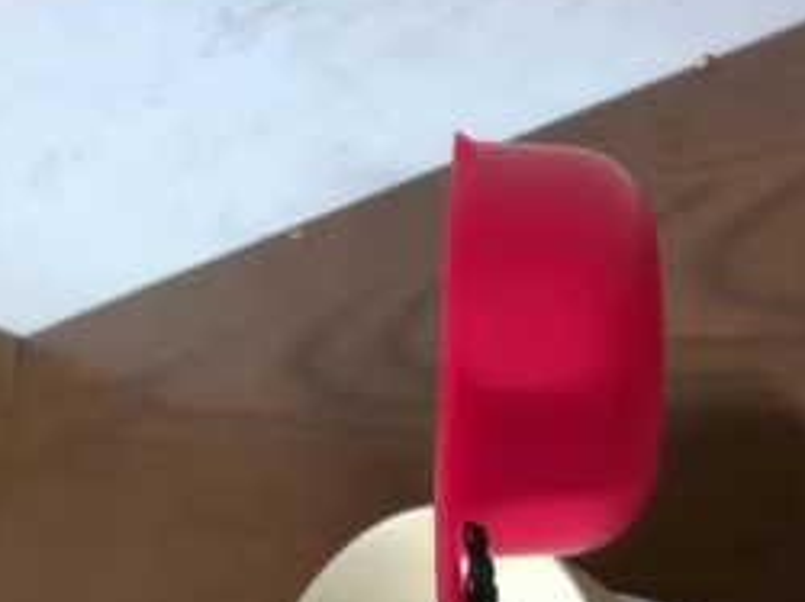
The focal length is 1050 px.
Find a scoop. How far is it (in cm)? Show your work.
Location: (555, 320)
Edge pixels: (439, 461), (655, 468)
Span in the image = sqrt((655 - 439)**2 + (468 - 461)**2) = 216 px
Actual span ~ 2.3 cm
Depth = focal length * actual span / span in the image = 1050 * 2.3 / 216 = 11.2 cm
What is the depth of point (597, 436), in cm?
10.5
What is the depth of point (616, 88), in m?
0.49
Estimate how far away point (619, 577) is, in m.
0.40
